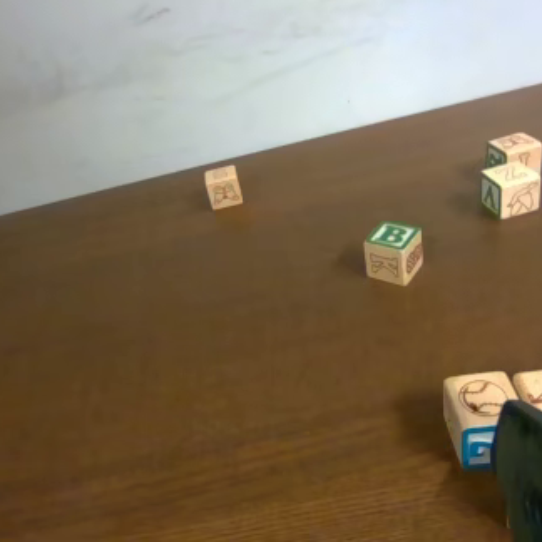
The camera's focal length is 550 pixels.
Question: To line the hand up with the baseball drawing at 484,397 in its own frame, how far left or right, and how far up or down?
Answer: right by 118 millimeters; down by 103 millimeters

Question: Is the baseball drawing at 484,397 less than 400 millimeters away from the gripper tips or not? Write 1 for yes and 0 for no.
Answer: 1

